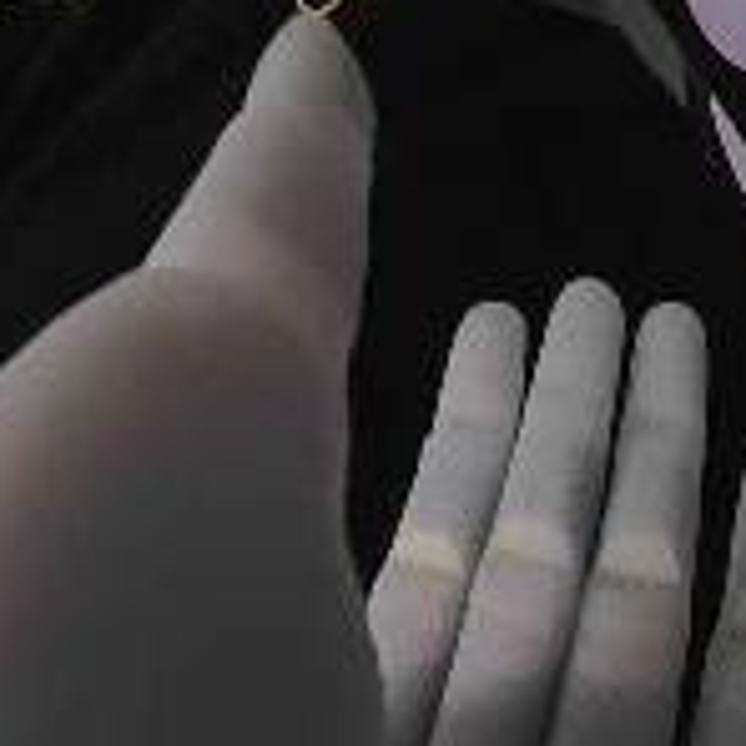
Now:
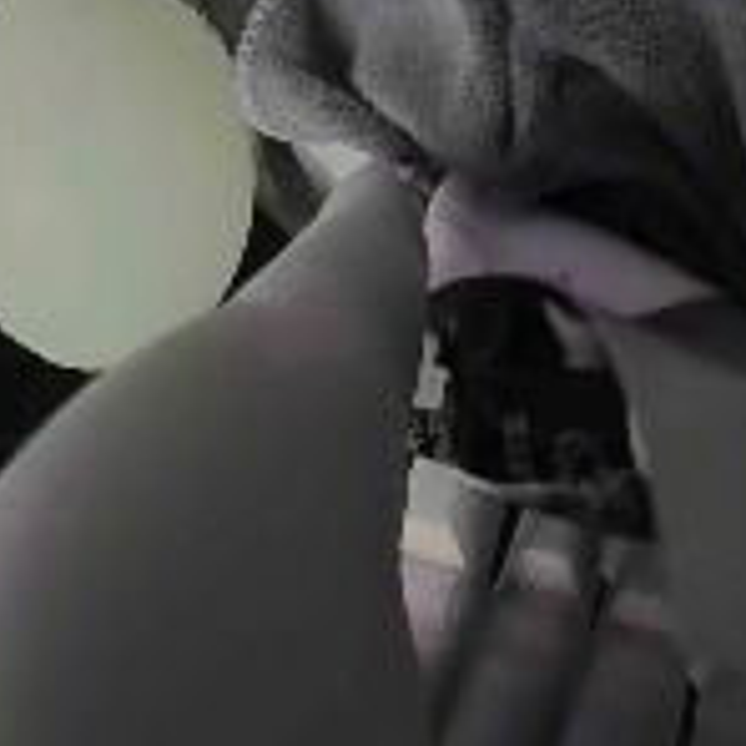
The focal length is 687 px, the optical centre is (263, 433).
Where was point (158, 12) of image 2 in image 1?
out of view
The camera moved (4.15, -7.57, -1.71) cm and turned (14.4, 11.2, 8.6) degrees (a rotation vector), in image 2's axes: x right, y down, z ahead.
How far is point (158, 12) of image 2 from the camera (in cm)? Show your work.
In image 1: out of view, so can't triangulate
Estimated depth ≈ 28.3 cm
